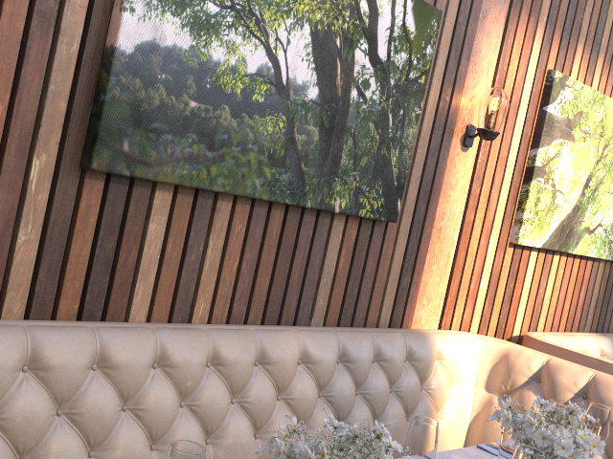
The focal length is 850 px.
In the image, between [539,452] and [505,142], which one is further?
[505,142]

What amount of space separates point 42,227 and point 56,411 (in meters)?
0.58

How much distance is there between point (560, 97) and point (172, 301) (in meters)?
2.72

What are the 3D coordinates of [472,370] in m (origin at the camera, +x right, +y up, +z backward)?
(0.83, -0.71, -4.28)

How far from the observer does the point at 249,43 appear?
305cm

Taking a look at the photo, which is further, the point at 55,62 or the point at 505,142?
the point at 505,142

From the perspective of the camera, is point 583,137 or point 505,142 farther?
point 583,137

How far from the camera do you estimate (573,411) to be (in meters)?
2.63

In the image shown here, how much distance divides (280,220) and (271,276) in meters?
0.24

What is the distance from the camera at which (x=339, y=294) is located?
12.5ft

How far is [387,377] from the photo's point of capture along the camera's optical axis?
378cm

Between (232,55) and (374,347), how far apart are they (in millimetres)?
1471

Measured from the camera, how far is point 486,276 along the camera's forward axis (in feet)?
15.3

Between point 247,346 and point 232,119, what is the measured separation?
84 cm

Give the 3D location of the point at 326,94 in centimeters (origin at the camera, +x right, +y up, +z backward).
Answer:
(8, 55, -339)

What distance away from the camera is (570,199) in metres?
5.08

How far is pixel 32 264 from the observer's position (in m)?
2.68

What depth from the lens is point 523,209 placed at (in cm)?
474

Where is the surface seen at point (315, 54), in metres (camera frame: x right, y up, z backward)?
(0.04, 0.69, -3.30)

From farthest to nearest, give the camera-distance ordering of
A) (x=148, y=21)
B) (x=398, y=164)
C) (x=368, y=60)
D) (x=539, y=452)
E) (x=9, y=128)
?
(x=398, y=164) > (x=368, y=60) > (x=148, y=21) > (x=9, y=128) > (x=539, y=452)

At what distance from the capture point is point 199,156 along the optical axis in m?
2.99

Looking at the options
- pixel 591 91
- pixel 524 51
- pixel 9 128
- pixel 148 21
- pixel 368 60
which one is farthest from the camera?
pixel 591 91

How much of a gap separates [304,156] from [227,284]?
59 cm
